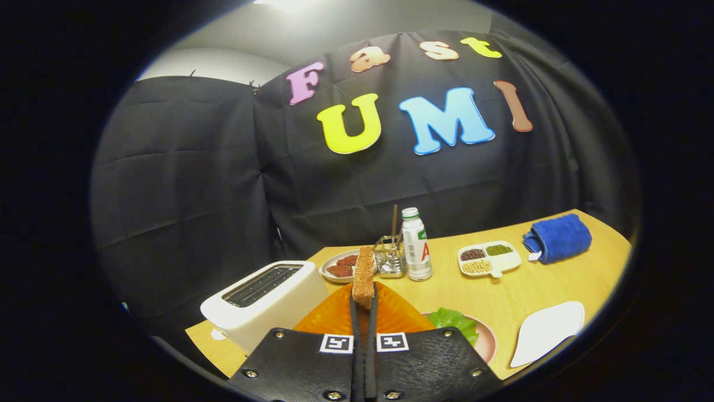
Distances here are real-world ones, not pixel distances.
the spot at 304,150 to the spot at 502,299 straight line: 103.1 centimetres.
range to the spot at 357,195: 85.1 centimetres.
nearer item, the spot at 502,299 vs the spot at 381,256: The spot at 502,299.
